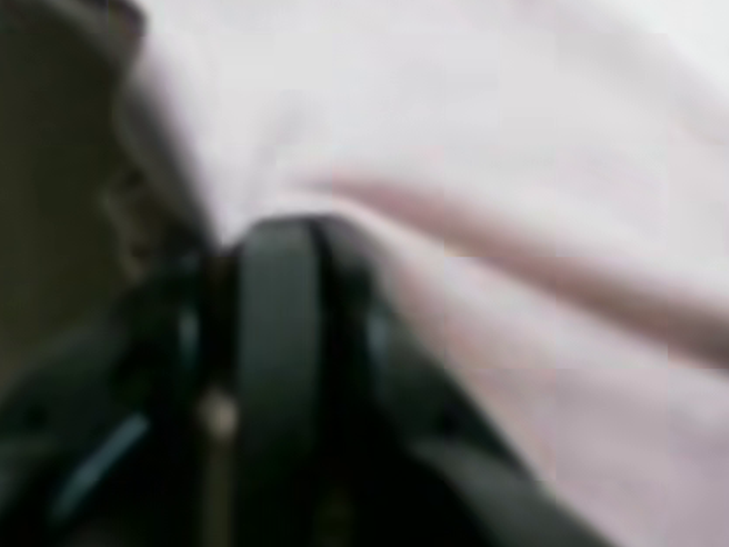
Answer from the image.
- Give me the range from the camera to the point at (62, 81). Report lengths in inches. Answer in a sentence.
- The camera is 6.6 inches from the point at (62, 81).
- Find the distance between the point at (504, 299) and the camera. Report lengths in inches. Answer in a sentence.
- I'd say 8.8 inches.
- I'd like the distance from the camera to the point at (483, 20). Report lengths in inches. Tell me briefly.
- Looks like 9.0 inches.
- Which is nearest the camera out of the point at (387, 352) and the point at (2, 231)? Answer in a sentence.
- The point at (387, 352) is nearer the lens.
